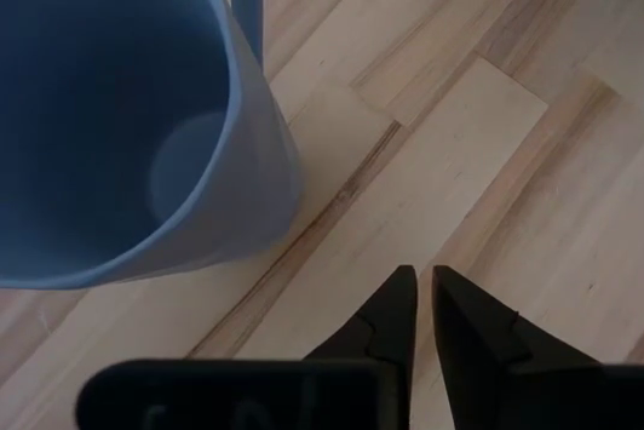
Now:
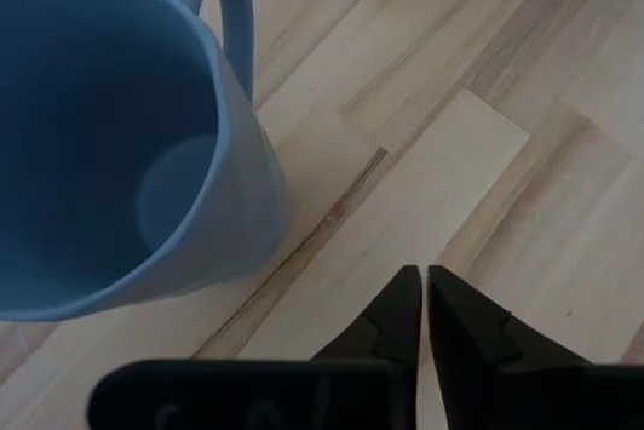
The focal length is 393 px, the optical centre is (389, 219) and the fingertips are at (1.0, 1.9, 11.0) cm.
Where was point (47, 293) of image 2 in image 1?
[51, 263]
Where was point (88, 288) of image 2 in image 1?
[94, 260]
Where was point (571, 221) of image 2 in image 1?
[592, 194]
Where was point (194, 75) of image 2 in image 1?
[204, 42]
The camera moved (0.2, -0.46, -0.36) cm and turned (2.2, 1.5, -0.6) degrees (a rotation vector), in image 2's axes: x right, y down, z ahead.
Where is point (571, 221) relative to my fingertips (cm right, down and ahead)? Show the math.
Match in image 1: (592, 194)
Lens distortion: small, but there's too little parallax to triangulate reliably
Depth by eye ≈ 18.4 cm
Right of the camera = (x − centre x) × depth ÷ focal length = (571 − 389) × 18.4 ÷ 393 = 8.5 cm
Down from the camera = (y − centre y) × depth ÷ focal length = (221 − 219) × 18.4 ÷ 393 = 0.1 cm
From the fingertips = (right, down, depth) − fingertips = (8.5, 0.1, 18.4) − (1.0, 1.9, 11.0) = (7.5, -1.8, 7.4) cm
Between the fingers? no
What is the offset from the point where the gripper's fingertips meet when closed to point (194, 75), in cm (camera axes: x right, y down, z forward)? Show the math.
Match in image 1: (204, 42)
Lens distortion: small
With the camera's turn undone = (204, 42) rotated by (-2.2, -1.5, 0.6) degrees = (196, 56)
Shift in y = 56 − 75 = -19 px
Pixels from centre = 56 − 219 = -163 px
Depth = (focal length × move down − pixels from centre × move ahead) ÷ shift = (393 × (-0.46) − (-163) × (-0.36)) ÷ (-19) = (-180.78 − 58.68) ÷ (-19) = -239.46 ÷ (-19) = 12.6 cm
Right of the camera = (x − centre x) × depth ÷ focal length = (194 − 389) × 12.6 ÷ 393 = -6.3 cm
Down from the camera = (y − centre y) × depth ÷ focal length = (75 − 219) × 12.6 ÷ 393 = -4.6 cm
From the fingertips = (right, down, depth) − fingertips = (-6.3, -4.6, 12.6) − (1.0, 1.9, 11.0) = (-7.3, -6.5, 1.6) cm
Between the fingers? no
